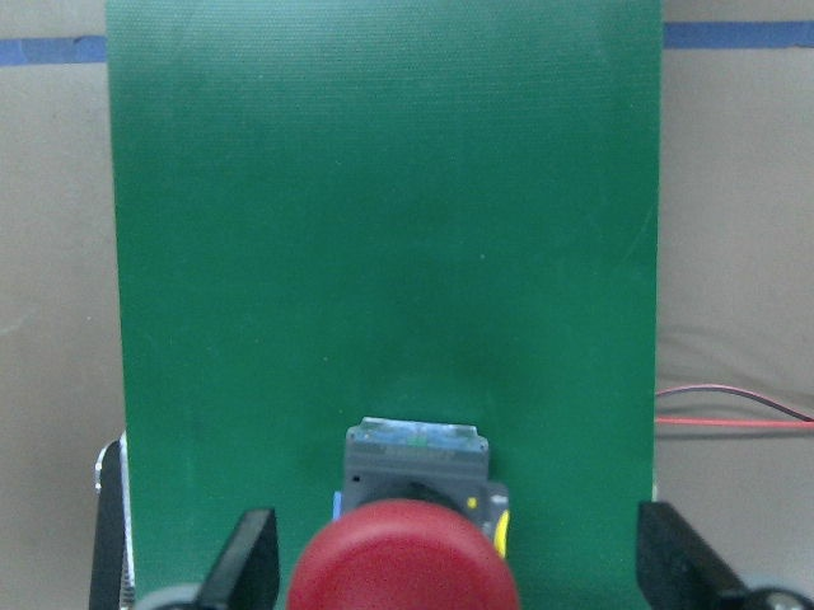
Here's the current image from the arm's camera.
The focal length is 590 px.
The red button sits 13.5 centimetres from the camera.
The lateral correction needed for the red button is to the left.
